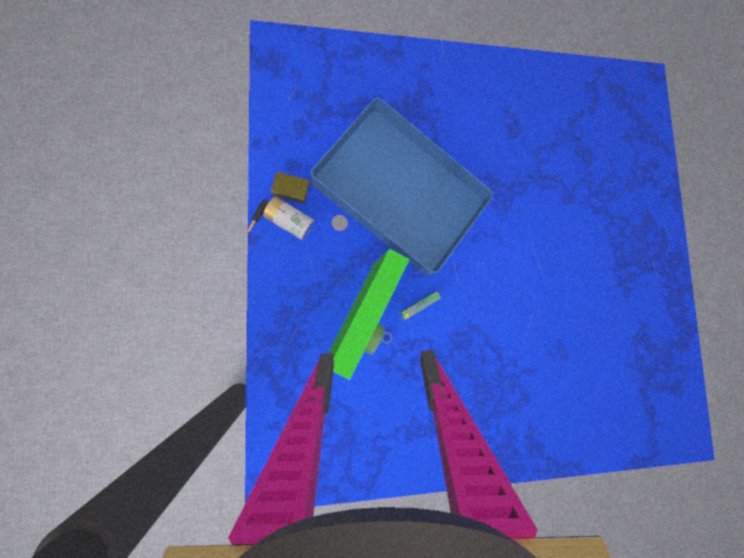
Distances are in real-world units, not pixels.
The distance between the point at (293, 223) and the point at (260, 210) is 5.6 cm.
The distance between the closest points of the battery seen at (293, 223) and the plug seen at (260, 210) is 0.6 cm.
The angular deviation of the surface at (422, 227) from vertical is 90 degrees.
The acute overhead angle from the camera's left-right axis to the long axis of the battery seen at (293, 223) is 31 degrees.
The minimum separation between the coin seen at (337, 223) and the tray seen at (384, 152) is 0.7 cm.
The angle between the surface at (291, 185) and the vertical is 90 degrees.
